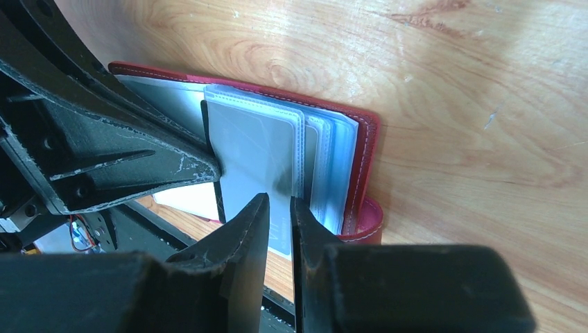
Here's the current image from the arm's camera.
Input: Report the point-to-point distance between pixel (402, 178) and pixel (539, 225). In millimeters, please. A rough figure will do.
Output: Around 50mm, point to point.
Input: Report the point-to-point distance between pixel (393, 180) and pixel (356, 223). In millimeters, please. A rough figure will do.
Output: Around 27mm, point to point.
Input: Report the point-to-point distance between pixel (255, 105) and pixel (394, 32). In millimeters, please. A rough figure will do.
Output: Around 63mm, point to point.
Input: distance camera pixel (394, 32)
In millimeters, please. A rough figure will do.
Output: Depth: 102mm.
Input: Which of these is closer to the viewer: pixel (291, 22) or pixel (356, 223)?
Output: pixel (291, 22)
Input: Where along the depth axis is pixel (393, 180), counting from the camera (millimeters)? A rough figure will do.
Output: 129mm, roughly.
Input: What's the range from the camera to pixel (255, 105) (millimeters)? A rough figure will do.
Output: 133mm.
